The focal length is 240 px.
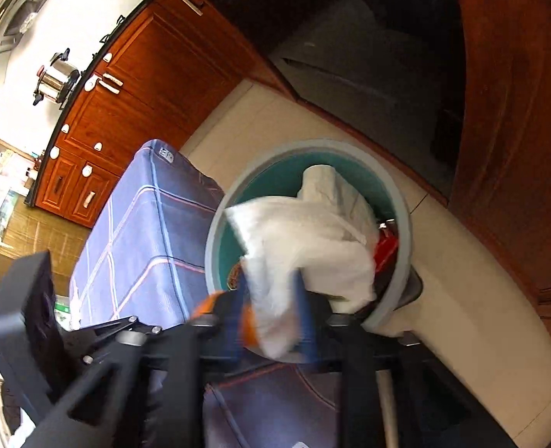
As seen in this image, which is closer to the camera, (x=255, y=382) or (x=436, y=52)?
(x=436, y=52)

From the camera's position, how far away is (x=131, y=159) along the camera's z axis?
1048 millimetres

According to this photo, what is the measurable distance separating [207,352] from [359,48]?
365 millimetres

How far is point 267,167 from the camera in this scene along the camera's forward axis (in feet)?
0.924

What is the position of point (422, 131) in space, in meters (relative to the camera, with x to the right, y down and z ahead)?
(0.236, -0.145, 0.307)

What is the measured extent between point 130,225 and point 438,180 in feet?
1.881

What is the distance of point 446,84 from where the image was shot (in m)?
0.174

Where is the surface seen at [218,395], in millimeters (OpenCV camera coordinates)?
(-54, 166, 180)

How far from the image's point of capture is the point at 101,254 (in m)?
0.400

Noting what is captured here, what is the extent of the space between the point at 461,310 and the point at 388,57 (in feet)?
1.763

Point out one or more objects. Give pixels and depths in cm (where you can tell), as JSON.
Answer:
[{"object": "white tissue", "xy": [305, 246]}, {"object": "bin", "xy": [402, 238], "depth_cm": 17.3}, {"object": "steel pot", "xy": [56, 79]}]

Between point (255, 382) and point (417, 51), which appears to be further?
point (255, 382)

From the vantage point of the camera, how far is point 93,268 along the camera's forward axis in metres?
0.415

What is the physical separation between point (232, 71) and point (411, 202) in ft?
3.303

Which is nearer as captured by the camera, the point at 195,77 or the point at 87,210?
the point at 195,77

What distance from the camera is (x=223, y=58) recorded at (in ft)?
2.925

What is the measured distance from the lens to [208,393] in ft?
0.576

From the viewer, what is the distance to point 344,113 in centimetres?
55.0
